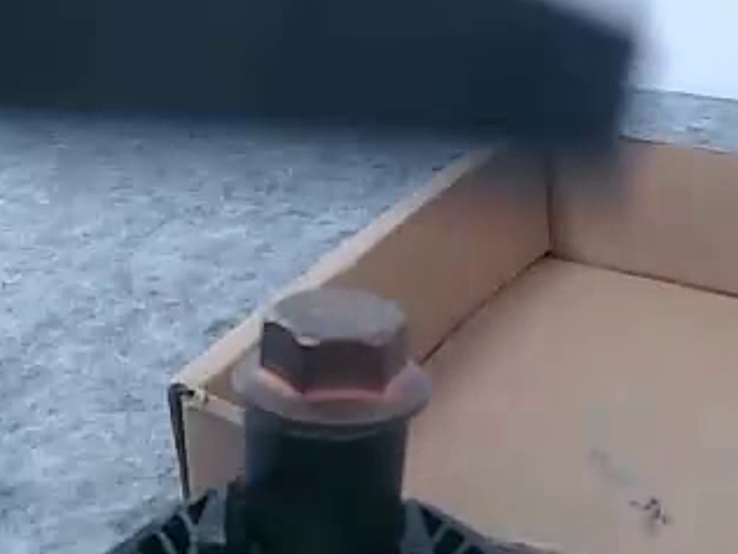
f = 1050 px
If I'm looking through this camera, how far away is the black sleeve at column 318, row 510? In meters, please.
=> Approx. 0.107 meters.
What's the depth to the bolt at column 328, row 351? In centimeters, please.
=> Approx. 10.2 centimeters.
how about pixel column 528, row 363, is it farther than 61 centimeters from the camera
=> No.
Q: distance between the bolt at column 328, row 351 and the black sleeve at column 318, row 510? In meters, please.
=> Approx. 0.017 meters.
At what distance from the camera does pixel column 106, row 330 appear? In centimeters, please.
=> Approx. 28.4 centimeters.
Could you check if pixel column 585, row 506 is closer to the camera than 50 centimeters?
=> Yes.
